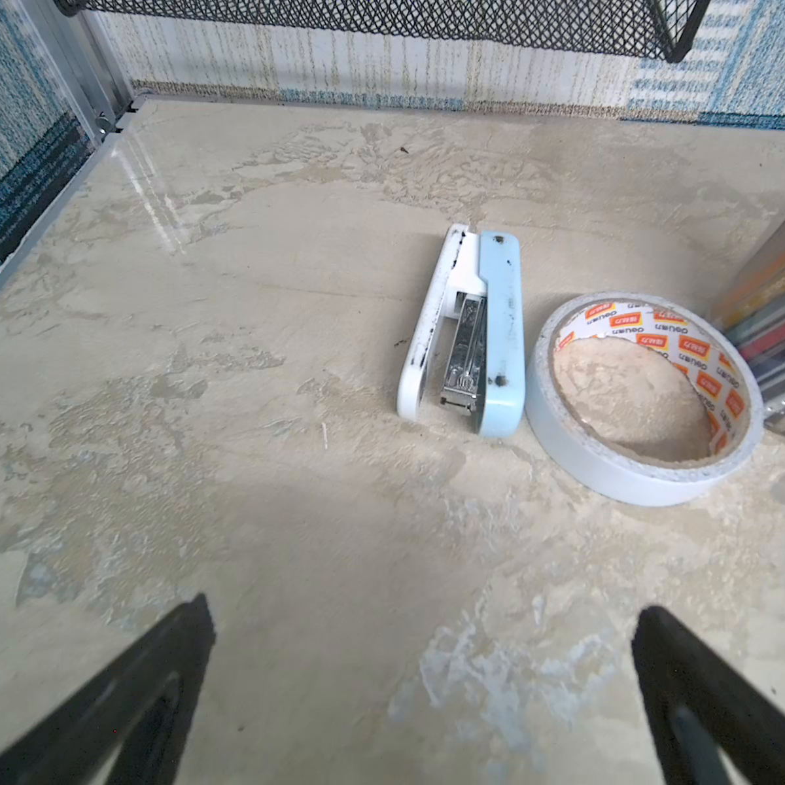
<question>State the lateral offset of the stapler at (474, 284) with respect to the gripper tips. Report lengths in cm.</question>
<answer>2.1 centimeters right</answer>
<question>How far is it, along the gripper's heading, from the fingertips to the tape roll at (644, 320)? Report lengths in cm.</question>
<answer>13.6 centimeters</answer>
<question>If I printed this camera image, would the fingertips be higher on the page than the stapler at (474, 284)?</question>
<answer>no</answer>
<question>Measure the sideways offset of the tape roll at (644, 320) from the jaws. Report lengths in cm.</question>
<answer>10.3 centimeters right</answer>
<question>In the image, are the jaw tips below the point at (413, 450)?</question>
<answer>yes</answer>
